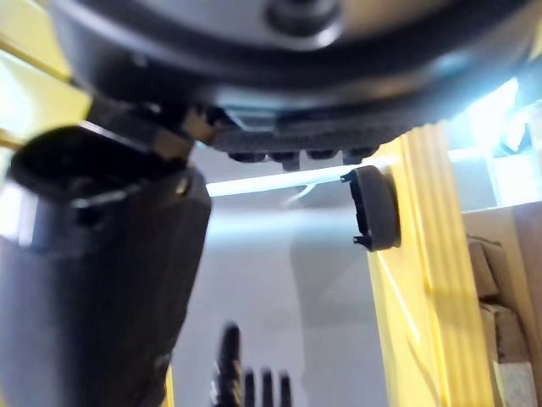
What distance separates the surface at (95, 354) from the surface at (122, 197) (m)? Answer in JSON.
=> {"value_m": 0.035}
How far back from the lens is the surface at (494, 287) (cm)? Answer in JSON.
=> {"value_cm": 44.0}
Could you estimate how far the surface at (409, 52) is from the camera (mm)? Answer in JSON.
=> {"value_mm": 45}
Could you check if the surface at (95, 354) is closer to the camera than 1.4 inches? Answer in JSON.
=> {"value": false}
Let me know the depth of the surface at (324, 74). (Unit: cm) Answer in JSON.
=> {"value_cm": 4.8}
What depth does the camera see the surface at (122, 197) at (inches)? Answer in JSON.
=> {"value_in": 2.0}
